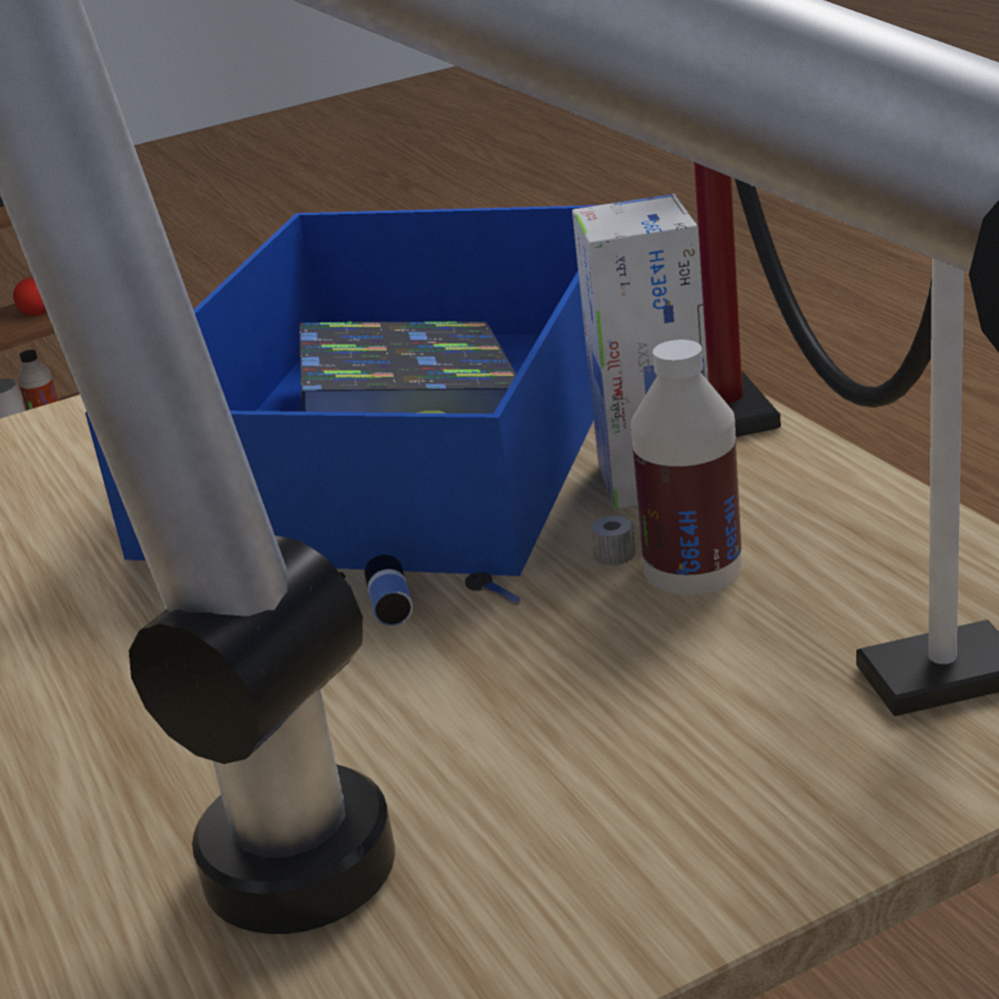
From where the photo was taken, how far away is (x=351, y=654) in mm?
806

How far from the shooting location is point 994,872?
833 millimetres

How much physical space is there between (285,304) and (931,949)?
44.16 inches

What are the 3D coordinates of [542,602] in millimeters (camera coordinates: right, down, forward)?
(29, 68, 1061)

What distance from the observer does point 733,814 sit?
857 mm

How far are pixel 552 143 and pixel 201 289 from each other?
4.382 ft

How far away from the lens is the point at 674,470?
1005mm

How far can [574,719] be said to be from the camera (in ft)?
3.103

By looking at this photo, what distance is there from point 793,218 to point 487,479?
327.8 centimetres

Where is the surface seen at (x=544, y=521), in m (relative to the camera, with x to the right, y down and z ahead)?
(0.032, 0.016, 1.152)

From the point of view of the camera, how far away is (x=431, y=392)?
117.9 centimetres

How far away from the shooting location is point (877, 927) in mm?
805

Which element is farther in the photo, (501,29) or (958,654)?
(958,654)

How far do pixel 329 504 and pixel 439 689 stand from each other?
18.1 cm

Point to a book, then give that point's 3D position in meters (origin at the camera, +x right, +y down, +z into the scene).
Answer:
(402, 368), at (-0.074, -0.100, 1.235)

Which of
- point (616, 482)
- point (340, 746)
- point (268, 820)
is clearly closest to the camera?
point (268, 820)

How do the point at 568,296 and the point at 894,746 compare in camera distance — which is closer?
the point at 894,746

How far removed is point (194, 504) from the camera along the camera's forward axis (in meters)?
0.730

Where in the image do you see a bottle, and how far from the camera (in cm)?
(686, 477), 100.6 cm
